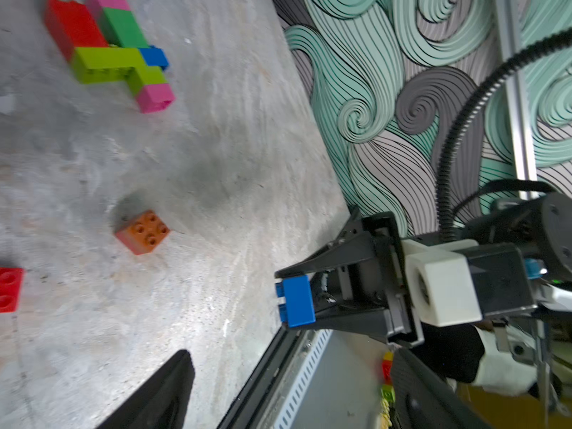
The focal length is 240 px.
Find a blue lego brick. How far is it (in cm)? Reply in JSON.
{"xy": [295, 285], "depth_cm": 18.5}
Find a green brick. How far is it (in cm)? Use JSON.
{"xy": [97, 64], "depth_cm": 24.8}
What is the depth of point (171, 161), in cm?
32.0
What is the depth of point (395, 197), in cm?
71.8
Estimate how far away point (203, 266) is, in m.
0.331
